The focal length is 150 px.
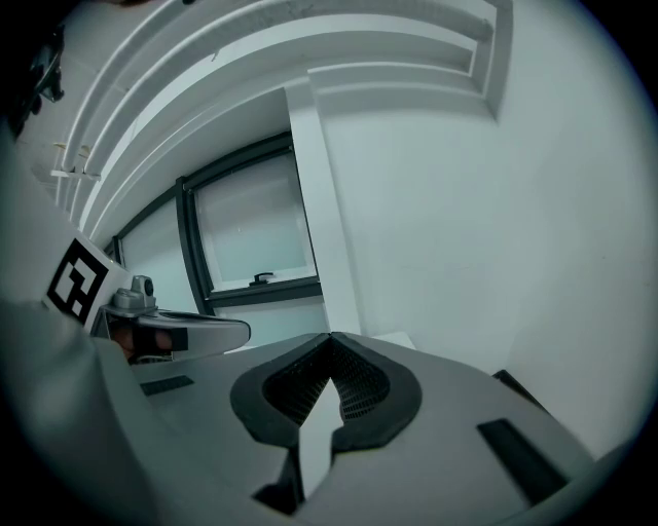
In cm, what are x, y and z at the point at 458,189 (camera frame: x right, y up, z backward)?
(47.5, 26.6, -45.0)

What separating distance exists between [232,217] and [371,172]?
0.830 m

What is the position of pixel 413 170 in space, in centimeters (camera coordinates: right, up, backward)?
(29.4, 32.0, -46.1)

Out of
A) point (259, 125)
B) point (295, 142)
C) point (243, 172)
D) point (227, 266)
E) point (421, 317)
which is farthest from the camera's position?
point (227, 266)

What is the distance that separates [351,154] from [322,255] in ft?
1.201

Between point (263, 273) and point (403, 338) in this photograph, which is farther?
point (263, 273)

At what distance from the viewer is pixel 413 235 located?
0.497 metres

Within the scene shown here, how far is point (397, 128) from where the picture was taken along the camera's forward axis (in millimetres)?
441

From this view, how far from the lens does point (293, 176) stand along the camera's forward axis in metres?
0.789

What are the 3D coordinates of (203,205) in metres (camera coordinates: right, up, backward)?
(-0.858, 0.373, -0.845)

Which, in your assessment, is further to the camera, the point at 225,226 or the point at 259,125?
the point at 225,226

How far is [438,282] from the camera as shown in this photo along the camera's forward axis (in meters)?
0.510

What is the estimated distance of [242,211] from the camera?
84.0cm

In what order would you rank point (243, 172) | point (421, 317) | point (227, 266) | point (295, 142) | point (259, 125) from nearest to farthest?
1. point (295, 142)
2. point (421, 317)
3. point (259, 125)
4. point (243, 172)
5. point (227, 266)

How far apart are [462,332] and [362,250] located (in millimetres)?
589

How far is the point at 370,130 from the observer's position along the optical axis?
17.83 inches

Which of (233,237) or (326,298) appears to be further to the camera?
(233,237)

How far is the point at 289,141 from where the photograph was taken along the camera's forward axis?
68.1 centimetres

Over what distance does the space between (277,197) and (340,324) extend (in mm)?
733

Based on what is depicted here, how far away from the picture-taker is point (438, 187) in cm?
46.0

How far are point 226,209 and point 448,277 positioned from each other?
1212 millimetres

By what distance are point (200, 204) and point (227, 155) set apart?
1.260 feet

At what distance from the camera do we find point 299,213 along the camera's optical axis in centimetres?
82.5
